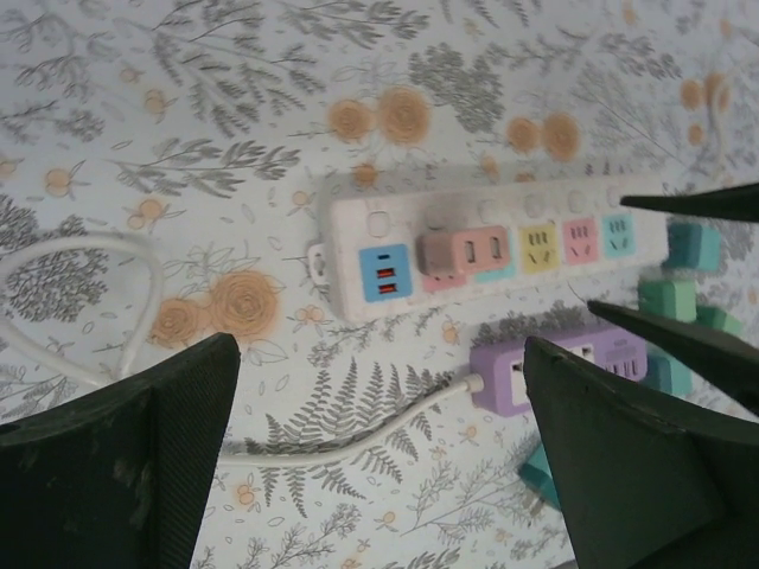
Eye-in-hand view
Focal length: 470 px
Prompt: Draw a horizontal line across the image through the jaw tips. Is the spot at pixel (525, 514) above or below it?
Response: Below.

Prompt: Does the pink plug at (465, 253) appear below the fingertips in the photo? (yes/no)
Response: No.

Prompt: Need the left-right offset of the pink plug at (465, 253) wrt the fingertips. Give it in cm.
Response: Right by 5.0 cm.

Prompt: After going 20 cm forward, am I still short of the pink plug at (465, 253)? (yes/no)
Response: No.

